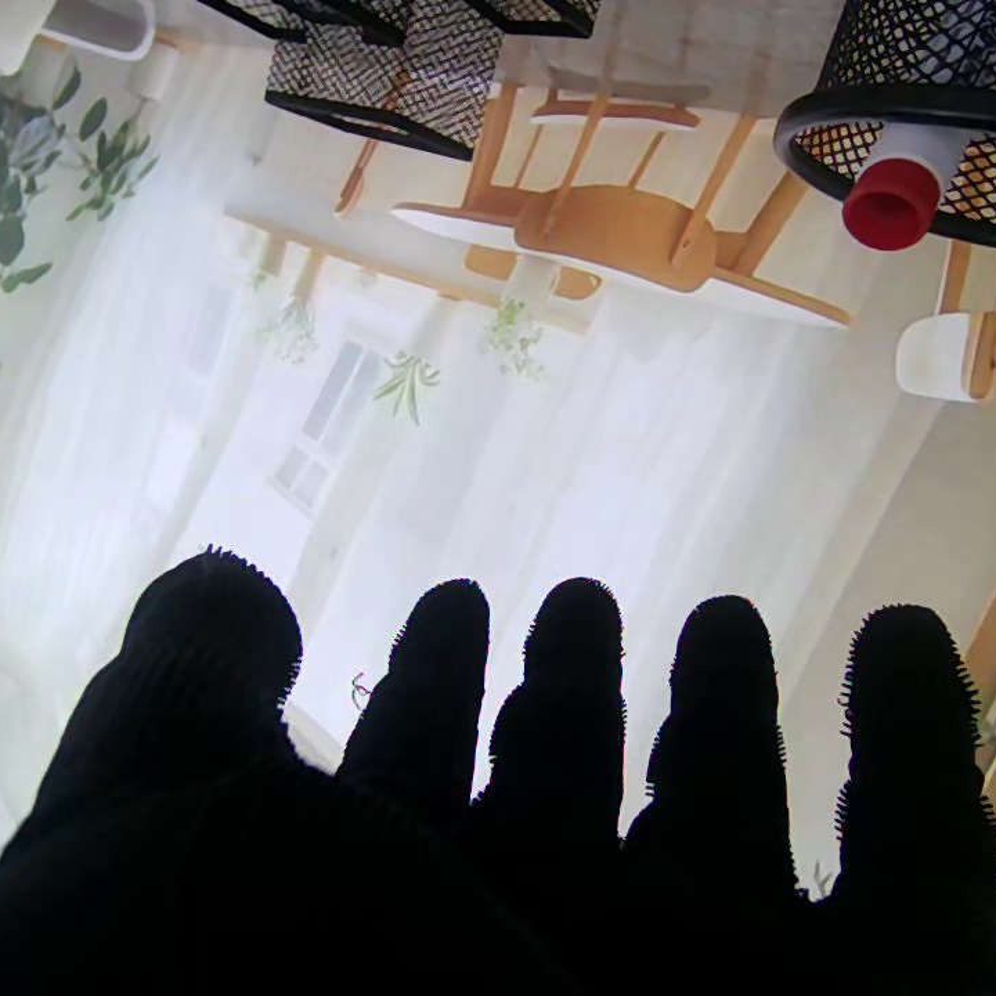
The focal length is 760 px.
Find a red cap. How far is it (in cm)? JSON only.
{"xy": [897, 191], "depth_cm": 12.4}
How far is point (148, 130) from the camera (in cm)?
88.5
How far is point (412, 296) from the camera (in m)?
0.639
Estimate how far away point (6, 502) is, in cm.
94.2
